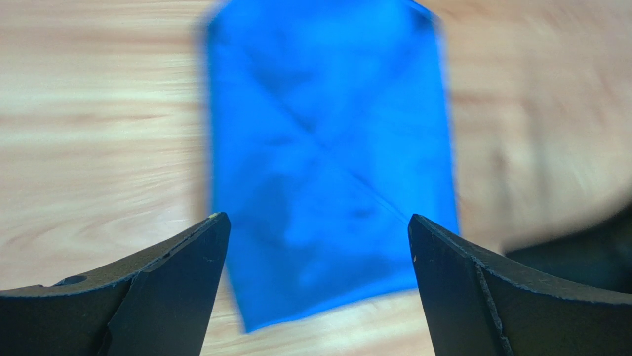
The fingertips would come level with the napkin near (327,149) after a forward move of 12cm.
